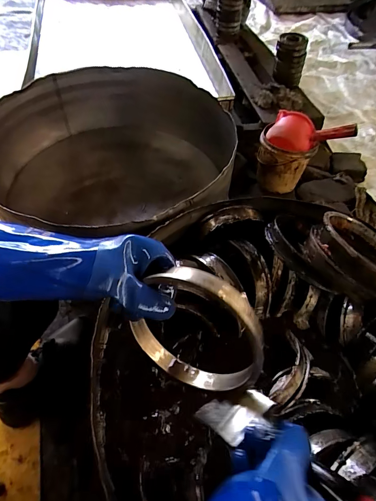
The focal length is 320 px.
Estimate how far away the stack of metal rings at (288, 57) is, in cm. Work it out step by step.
Edge pixels: (294, 32), (286, 87)
True span ≈ 22.4 cm
Apparent span = √((294 - 286)² + (87 - 32)²) = 56 px
Depth = focal length × true span / apparent span = 320 × 22.4 / 56 = 128.0 cm
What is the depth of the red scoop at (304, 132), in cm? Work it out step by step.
Edge pixels: (275, 119), (355, 136)
True span ≈ 24.1 cm
Apparent span = √((355 - 275)² + (136 - 119)²) = 82 px
Depth = focal length × true span / apparent span = 320 × 24.1 / 82 = 94.0 cm
